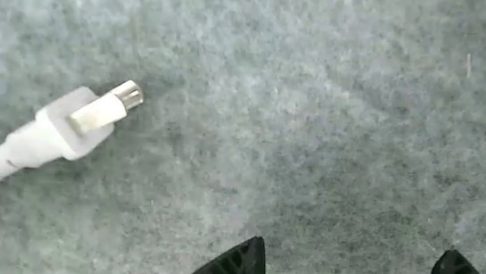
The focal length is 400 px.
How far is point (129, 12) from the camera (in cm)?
11.5
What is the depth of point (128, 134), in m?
0.123
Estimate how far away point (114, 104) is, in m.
0.108
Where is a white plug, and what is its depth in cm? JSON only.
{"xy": [85, 119], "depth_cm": 10.8}
